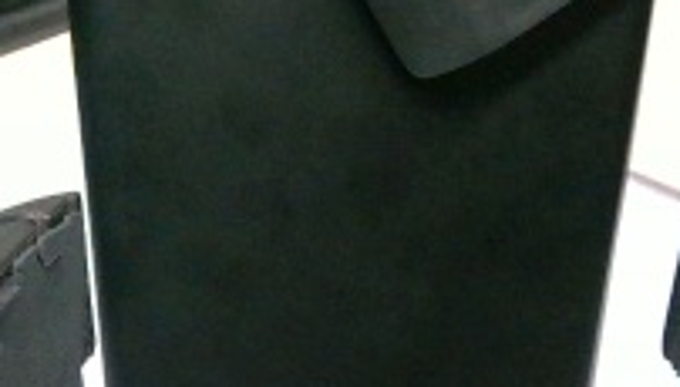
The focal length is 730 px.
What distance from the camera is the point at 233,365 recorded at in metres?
0.087

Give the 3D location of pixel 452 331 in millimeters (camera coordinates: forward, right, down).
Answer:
(90, 14, 17)

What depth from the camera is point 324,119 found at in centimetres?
8.2

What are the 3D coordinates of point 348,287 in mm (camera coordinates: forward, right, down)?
(86, 1, 11)

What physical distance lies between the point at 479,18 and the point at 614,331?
235 mm

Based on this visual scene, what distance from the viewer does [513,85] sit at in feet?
0.268

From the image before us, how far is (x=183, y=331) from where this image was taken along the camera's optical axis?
0.085 m

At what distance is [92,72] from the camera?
0.293ft

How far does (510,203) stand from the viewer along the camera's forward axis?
3.38 inches

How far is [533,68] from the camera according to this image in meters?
0.081

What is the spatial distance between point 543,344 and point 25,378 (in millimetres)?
68

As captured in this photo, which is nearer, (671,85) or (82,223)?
(82,223)

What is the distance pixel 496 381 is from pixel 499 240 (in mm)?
20

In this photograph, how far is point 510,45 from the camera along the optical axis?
8.0 cm

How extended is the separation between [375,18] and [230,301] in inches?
1.41

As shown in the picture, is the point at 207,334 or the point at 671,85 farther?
the point at 671,85

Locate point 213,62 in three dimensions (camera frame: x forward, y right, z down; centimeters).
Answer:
(8.4, -1.5, -1.5)

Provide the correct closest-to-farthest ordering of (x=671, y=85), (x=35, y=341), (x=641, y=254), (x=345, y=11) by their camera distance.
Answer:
(x=345, y=11)
(x=35, y=341)
(x=641, y=254)
(x=671, y=85)

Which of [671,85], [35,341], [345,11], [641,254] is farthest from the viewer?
[671,85]

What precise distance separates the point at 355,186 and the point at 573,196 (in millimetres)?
26

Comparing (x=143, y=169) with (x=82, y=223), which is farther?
(x=82, y=223)

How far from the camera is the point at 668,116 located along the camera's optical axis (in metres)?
0.393

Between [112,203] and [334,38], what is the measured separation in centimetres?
3.4
